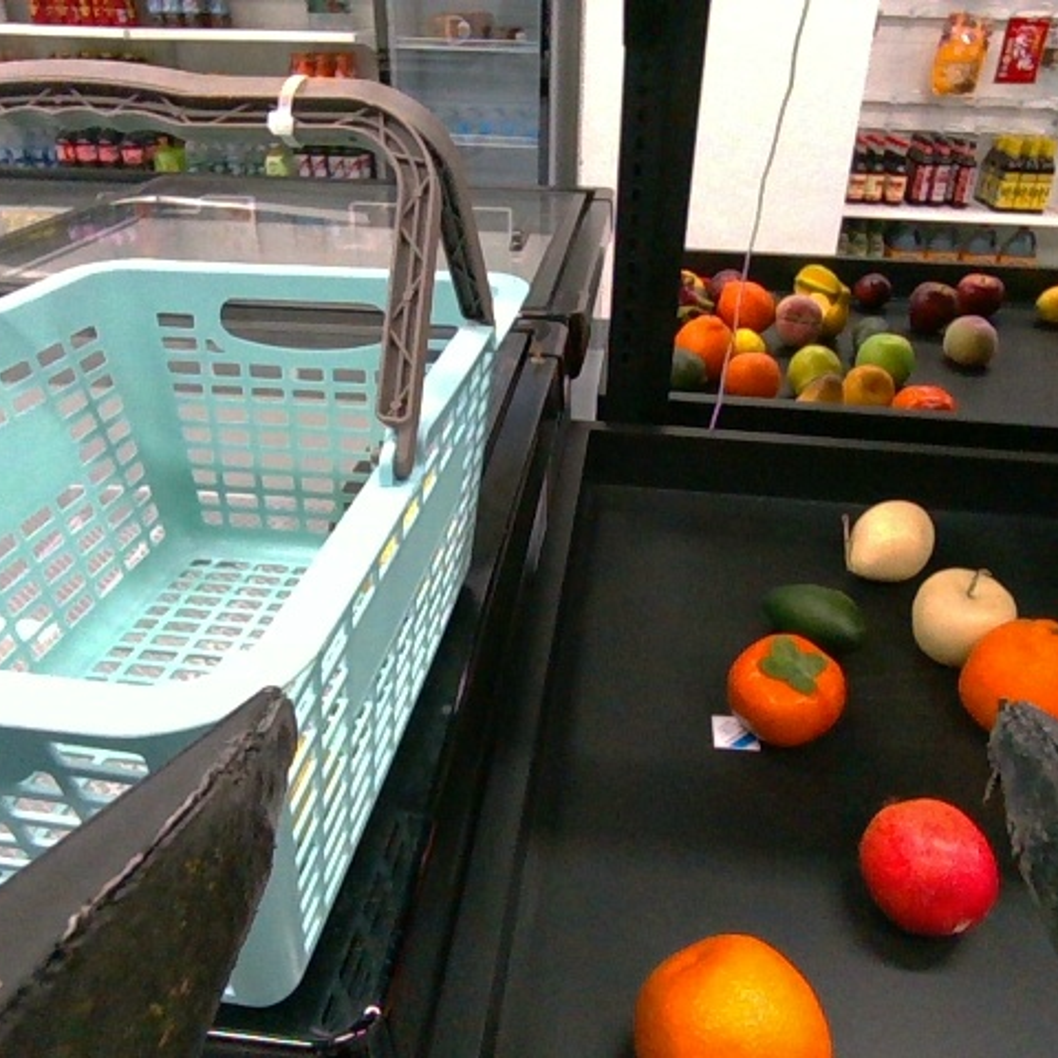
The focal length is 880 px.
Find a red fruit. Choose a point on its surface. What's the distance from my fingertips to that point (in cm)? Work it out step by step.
Where the fingertips would meet: pixel (639, 724), depth ≈ 10.2 cm
Red fruit: pixel (929, 869), depth ≈ 50.6 cm
Ahead = object depth - fingertip depth = 50.6 - 10.2 = 40.4 cm
Right of the fingertips ≈ 20.3 cm
Down from the fingertips ≈ 17.0 cm
Distance = sqrt(ahead^2 + right^2 + down^2) = sqrt(40.4^2 + 20.3^2 + 17.0^2) = 48.3 cm
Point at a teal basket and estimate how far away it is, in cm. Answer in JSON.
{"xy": [135, 516], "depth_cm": 55.0}
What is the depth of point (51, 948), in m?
0.063
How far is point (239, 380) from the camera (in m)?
0.543
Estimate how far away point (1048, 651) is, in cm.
64.3
